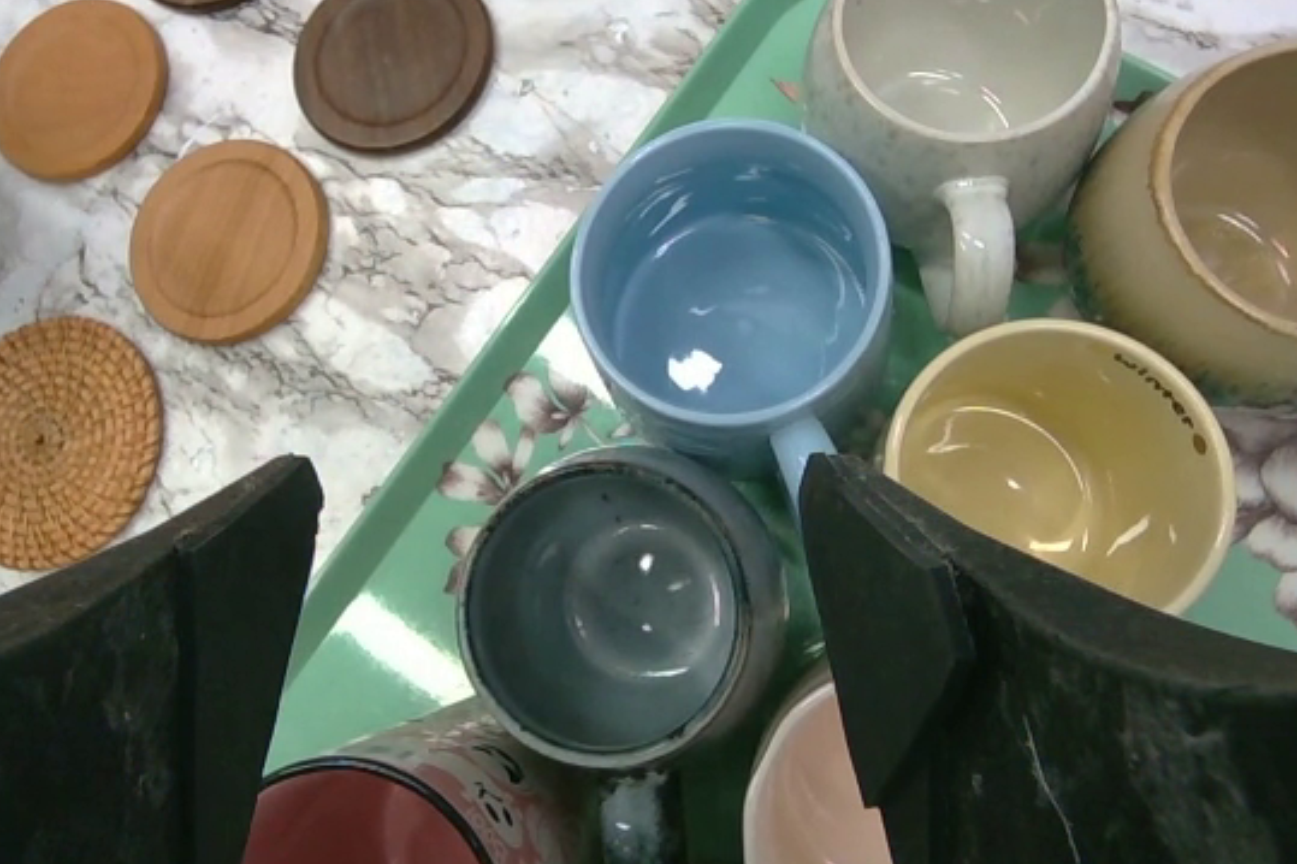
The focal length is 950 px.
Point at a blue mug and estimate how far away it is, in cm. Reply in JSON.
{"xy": [727, 292], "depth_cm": 34.9}
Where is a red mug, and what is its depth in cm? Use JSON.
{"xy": [366, 857], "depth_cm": 30.7}
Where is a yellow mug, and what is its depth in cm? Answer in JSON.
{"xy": [1052, 458], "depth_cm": 31.2}
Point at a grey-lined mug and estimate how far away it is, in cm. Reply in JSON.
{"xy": [622, 607], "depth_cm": 32.9}
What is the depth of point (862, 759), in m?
0.12
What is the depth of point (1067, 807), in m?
0.07
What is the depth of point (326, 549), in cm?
36.6
